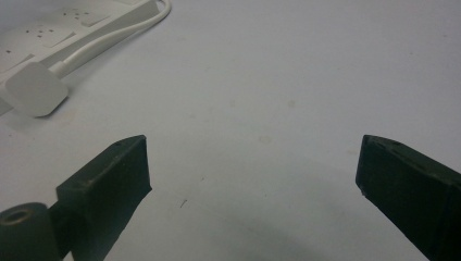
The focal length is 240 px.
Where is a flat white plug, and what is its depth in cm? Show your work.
Location: (34, 86)
Edges: (15, 109), (51, 73)
Size in the image = √((51 − 15)² + (109 − 73)²) = 51 px
Actual size ≈ 3.9 cm
Depth = focal length × actual size ÷ size in the image = 240 × 3.9 ÷ 51 = 18.4 cm
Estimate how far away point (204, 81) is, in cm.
21.9
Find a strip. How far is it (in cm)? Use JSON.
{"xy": [49, 29], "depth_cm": 25.8}
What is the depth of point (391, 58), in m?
0.221
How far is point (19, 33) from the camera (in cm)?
25.6
